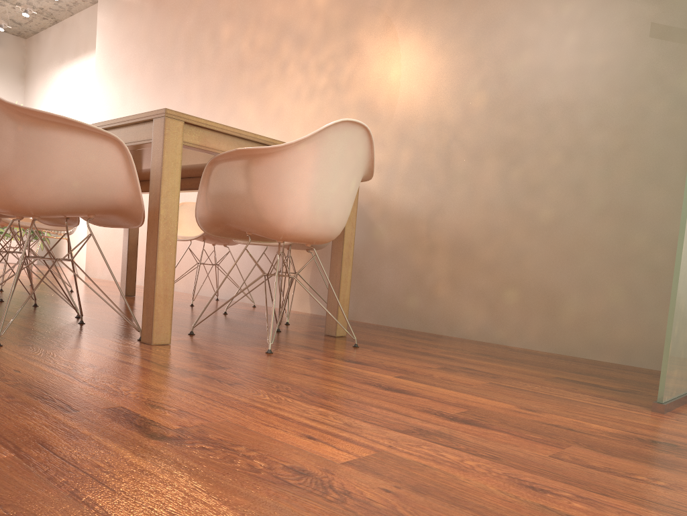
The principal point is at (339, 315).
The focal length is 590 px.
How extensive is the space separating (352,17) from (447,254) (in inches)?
66.1

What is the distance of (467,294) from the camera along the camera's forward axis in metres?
3.18

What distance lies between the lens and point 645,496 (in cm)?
96

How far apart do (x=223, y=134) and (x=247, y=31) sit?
8.66ft

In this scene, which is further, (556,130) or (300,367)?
(556,130)

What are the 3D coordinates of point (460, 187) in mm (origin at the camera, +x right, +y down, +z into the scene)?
(657, -693, 3201)

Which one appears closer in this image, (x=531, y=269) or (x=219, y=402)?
(x=219, y=402)

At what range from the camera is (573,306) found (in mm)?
2797

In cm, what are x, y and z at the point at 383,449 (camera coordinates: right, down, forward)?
(8, 25, 110)

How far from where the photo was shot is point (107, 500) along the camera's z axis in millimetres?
775

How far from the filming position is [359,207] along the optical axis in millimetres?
3681

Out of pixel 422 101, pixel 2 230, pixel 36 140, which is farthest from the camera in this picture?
pixel 2 230

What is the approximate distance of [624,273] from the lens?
2.64 m

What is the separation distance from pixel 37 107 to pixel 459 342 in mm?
8402

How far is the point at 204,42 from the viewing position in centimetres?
477

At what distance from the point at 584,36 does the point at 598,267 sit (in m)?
1.08

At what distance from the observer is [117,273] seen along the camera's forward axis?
576 centimetres

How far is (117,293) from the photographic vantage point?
4.24 metres

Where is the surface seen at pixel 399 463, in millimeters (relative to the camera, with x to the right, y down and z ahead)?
(104, 255, 1026)

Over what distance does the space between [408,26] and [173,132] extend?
199 cm

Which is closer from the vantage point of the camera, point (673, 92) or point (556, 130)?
point (673, 92)

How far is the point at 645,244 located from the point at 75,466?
2485 millimetres

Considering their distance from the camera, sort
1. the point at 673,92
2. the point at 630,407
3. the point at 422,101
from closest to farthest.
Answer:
the point at 630,407 < the point at 673,92 < the point at 422,101
